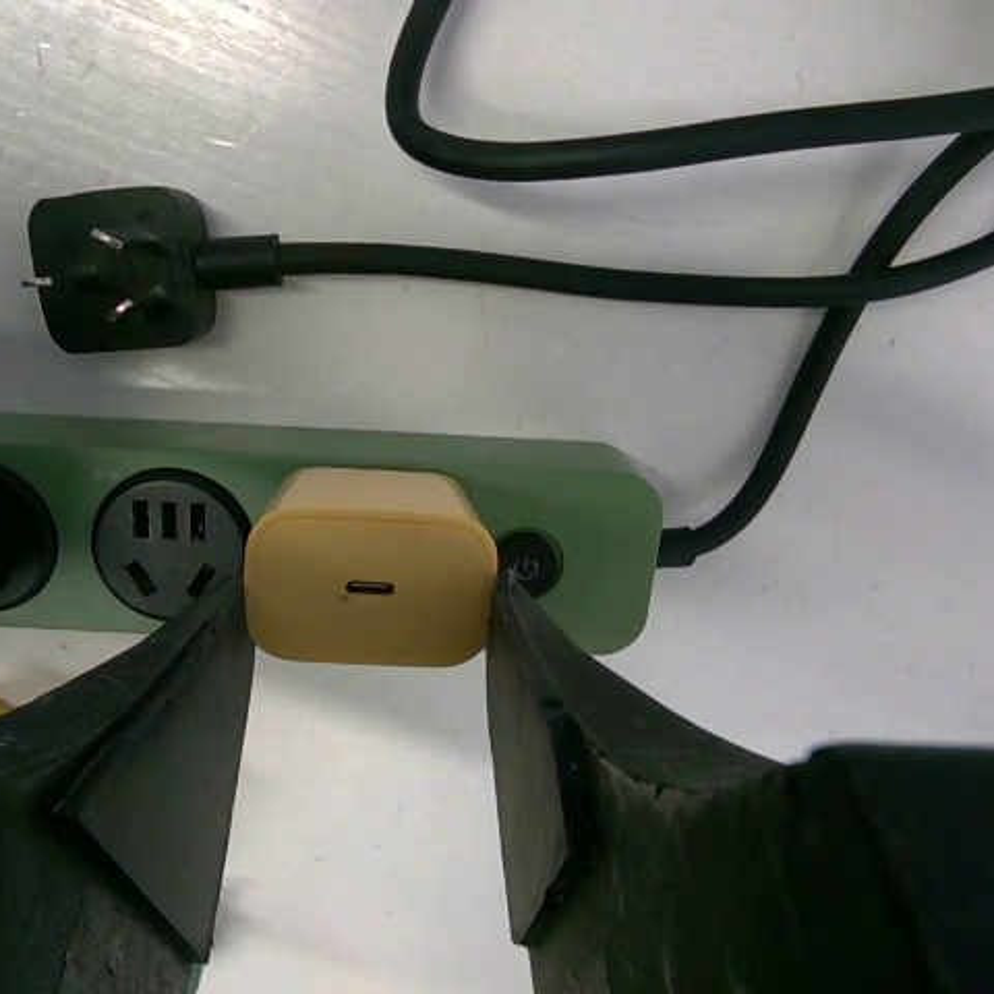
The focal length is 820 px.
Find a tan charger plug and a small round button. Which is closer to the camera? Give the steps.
Tan charger plug: pixel (369, 568), depth ~ 13.9 cm
Small round button: pixel (531, 553), depth ~ 18.4 cm
Compare the depths: 13.9 < 18.4
Answer: tan charger plug
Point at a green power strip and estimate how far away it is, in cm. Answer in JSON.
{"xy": [572, 491], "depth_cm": 18.0}
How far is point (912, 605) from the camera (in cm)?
22.6
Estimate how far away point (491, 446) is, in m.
0.195
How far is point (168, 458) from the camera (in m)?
0.179
